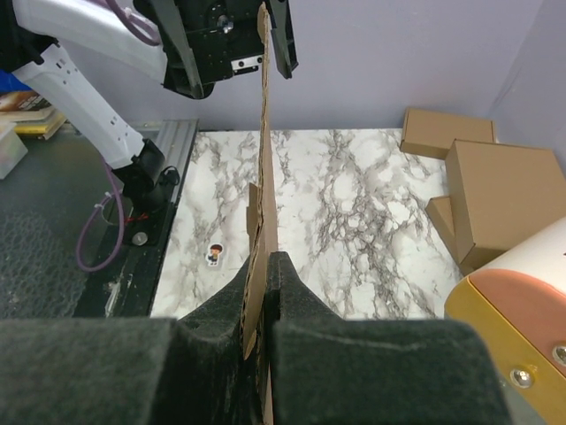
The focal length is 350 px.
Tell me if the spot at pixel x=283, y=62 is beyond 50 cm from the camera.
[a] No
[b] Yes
[a]
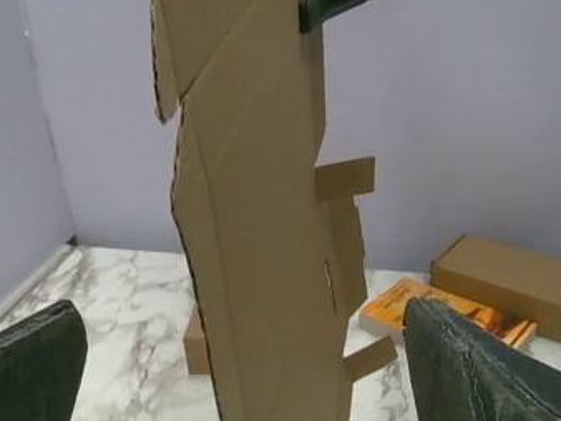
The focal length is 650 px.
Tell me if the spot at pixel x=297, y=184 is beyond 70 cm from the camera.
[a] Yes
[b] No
[b]
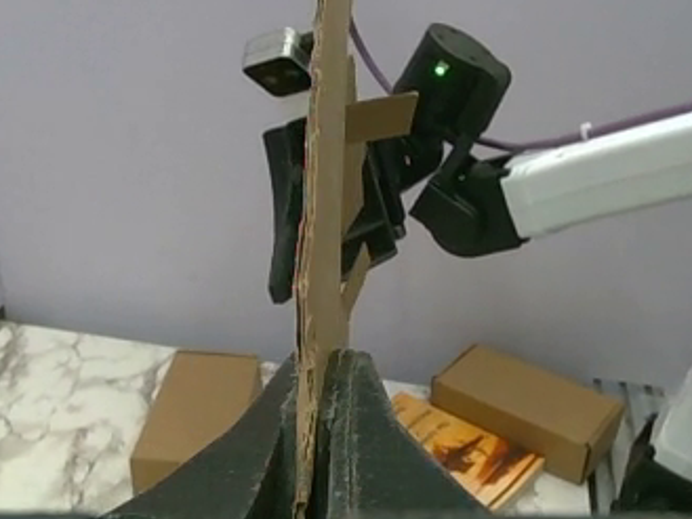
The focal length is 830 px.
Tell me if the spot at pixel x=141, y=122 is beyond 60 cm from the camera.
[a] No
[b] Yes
[b]
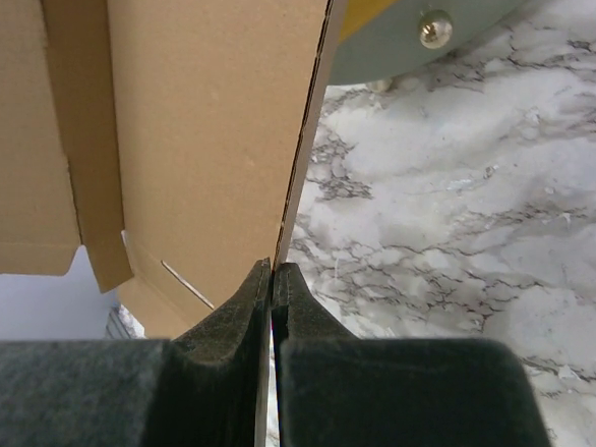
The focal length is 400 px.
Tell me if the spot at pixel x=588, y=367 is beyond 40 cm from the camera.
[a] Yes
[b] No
[b]
